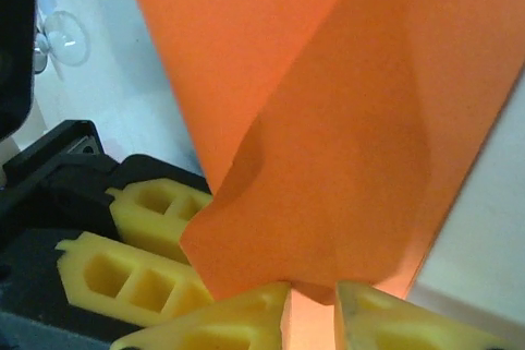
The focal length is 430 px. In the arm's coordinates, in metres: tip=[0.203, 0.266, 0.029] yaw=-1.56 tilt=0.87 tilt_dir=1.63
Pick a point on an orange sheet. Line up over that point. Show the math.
Orange sheet: pixel (344, 34)
Going straight down, the gripper lands at: (343, 282)
Offset right in the image: about -0.002 m
Offset up in the image: about 0.057 m
Image right, in the arm's axes = (cos(yaw), sin(yaw)) = (cos(-1.56), sin(-1.56)) = (0.011, -1.000)
Image up, in the arm's axes = (-sin(yaw), cos(yaw)) = (1.000, 0.011)
Move = offset right * image right + offset up * image up = -0.002 * (0.011, -1.000) + 0.057 * (1.000, 0.011) = (0.057, 0.003) m
Goal = tip + move = (0.203, 0.266) + (0.057, 0.003) = (0.260, 0.269) m
Distance to move = sqrt(0.057^2 + 0.003^2) = 0.057 m
Lined up to begin with (within 0.02 m)? 0.057 >= 0.02, so no
